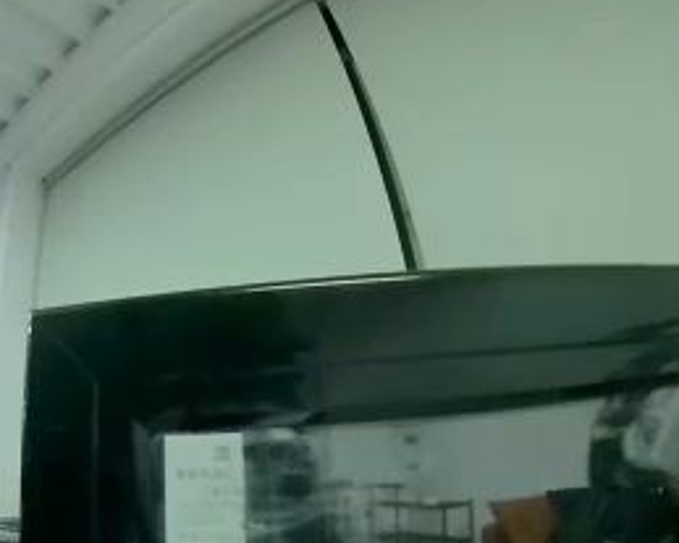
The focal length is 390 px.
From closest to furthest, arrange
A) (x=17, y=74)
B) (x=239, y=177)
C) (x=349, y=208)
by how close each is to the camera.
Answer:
(x=349, y=208) < (x=239, y=177) < (x=17, y=74)

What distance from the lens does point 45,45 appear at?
1422mm

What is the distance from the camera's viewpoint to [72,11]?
1351 mm

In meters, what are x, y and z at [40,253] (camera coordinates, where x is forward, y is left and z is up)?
(1.624, 1.466, 0.152)

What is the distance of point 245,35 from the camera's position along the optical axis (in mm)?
1456

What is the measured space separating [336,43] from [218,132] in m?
0.499

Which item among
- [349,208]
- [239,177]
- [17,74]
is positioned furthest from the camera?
[17,74]

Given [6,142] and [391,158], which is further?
[6,142]

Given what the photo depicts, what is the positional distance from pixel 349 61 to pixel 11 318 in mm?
1755

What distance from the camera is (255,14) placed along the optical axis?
1433 millimetres

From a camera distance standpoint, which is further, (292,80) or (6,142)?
(6,142)

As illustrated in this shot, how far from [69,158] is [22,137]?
28.0cm

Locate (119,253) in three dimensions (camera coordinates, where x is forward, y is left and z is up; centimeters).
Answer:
(139.0, 83.6, 9.7)

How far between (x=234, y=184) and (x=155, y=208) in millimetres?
355

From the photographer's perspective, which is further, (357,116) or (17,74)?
(17,74)

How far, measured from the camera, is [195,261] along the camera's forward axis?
4.060 ft

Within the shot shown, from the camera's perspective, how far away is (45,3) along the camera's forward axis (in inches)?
49.92

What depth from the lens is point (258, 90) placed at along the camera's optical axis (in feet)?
4.490

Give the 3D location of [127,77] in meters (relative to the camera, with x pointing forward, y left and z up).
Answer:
(1.468, 0.812, 0.864)

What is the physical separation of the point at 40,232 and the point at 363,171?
1.643m

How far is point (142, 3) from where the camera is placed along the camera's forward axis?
4.519 ft

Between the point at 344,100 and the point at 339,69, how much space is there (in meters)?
0.135

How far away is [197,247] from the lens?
1.249 metres
